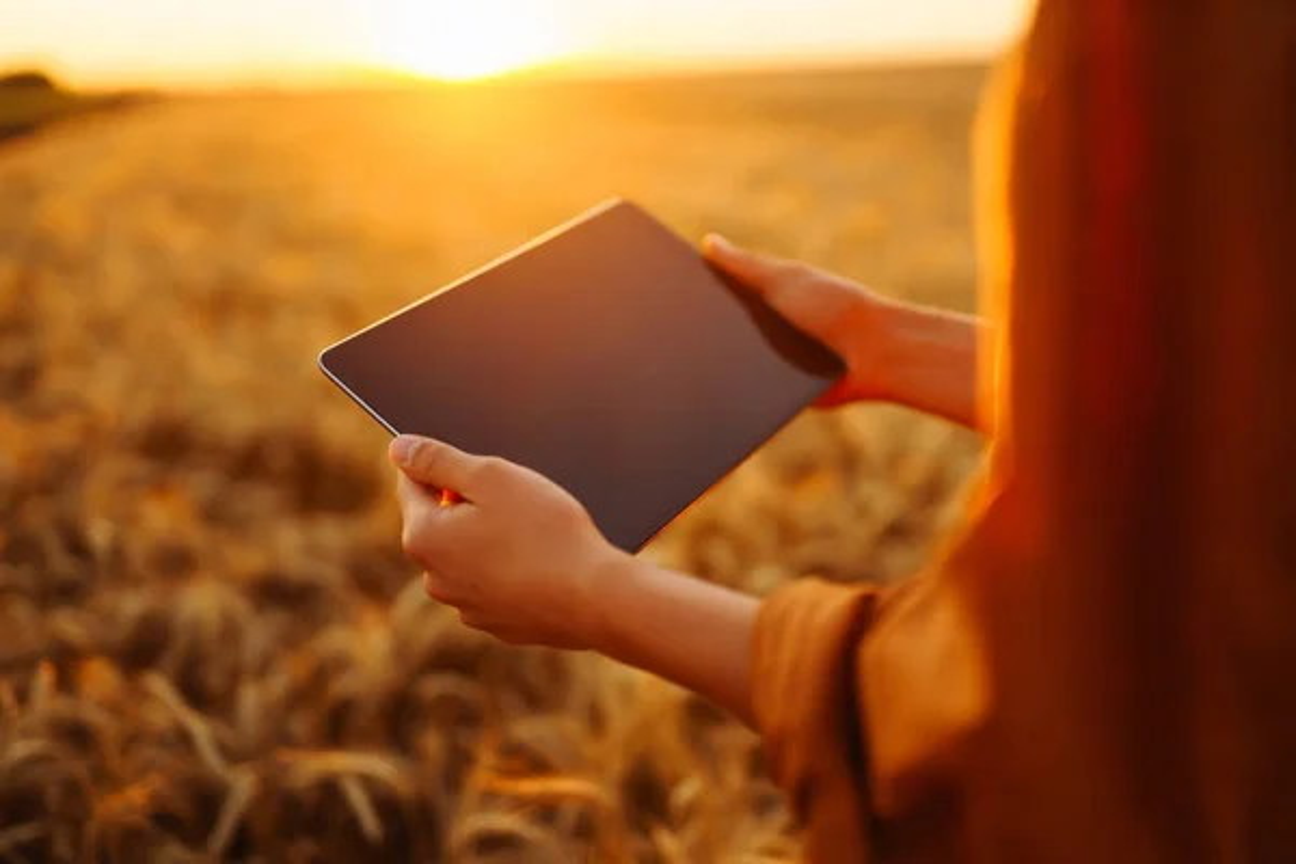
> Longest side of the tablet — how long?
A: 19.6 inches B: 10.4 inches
B
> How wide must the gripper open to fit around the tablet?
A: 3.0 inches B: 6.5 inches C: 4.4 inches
B
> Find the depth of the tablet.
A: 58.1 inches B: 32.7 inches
B
